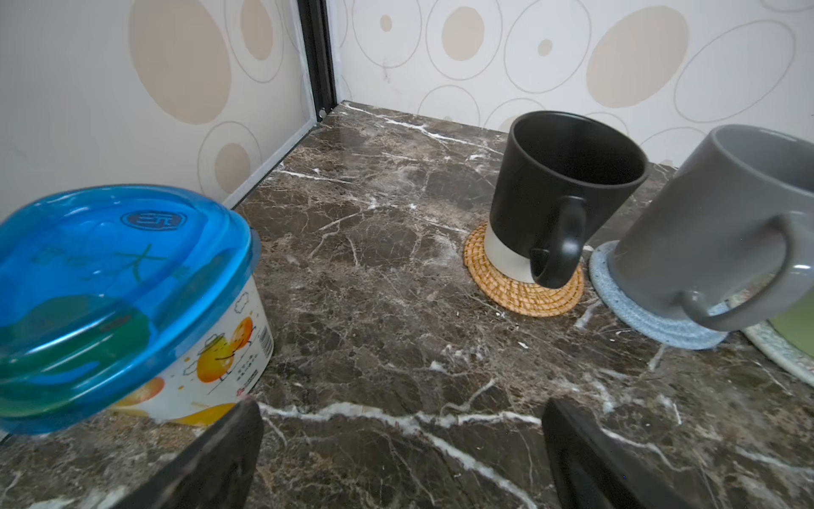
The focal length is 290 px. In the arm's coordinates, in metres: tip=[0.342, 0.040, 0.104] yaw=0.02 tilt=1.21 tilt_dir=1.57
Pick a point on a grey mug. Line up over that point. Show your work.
Grey mug: pixel (725, 228)
Spot straight below the gripper: (390, 470)
Gap right in the image ≈ 0.203 m
Gap up in the image ≈ 0.103 m
Image right, in the arm's axes = (cos(yaw), sin(yaw)) = (cos(0.02), sin(0.02)) = (1.000, 0.020)
Image up, in the arm's axes = (-sin(yaw), cos(yaw)) = (-0.020, 1.000)
Move = gap right × image right + gap up × image up = 0.203 × (1.000, 0.020) + 0.103 × (-0.020, 1.000) = (0.201, 0.107) m
Goal = tip + move = (0.342, 0.040) + (0.201, 0.107) = (0.543, 0.147) m
Distance to move = √(0.201² + 0.107²) = 0.228 m
Lined up to begin with (within 0.02 m)? 0.228 ≥ 0.02, so no
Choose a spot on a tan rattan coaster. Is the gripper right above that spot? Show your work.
Tan rattan coaster: pixel (530, 299)
Spot straight below the gripper: (390, 470)
Gap right in the image ≈ 0.112 m
Gap up in the image ≈ 0.108 m
Image right, in the arm's axes = (cos(yaw), sin(yaw)) = (cos(0.02), sin(0.02)) = (1.000, 0.020)
Image up, in the arm's axes = (-sin(yaw), cos(yaw)) = (-0.020, 1.000)
Move = gap right × image right + gap up × image up = 0.112 × (1.000, 0.020) + 0.108 × (-0.020, 1.000) = (0.110, 0.110) m
Goal = tip + move = (0.342, 0.040) + (0.110, 0.110) = (0.452, 0.150) m
Distance to move = √(0.110² + 0.110²) = 0.156 m
Lined up (within 0.02 m)? 0.156 ≥ 0.02, so no
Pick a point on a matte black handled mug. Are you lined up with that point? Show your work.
Matte black handled mug: pixel (572, 168)
Spot straight below the gripper: (390, 470)
Gap right in the image ≈ 0.141 m
Gap up in the image ≈ 0.177 m
Image right, in the arm's axes = (cos(yaw), sin(yaw)) = (cos(0.02), sin(0.02)) = (1.000, 0.020)
Image up, in the arm's axes = (-sin(yaw), cos(yaw)) = (-0.020, 1.000)
Move = gap right × image right + gap up × image up = 0.141 × (1.000, 0.020) + 0.177 × (-0.020, 1.000) = (0.137, 0.180) m
Goal = tip + move = (0.342, 0.040) + (0.137, 0.180) = (0.479, 0.220) m
Distance to move = √(0.137² + 0.180²) = 0.226 m
Lined up (within 0.02 m)? 0.226 ≥ 0.02, so no
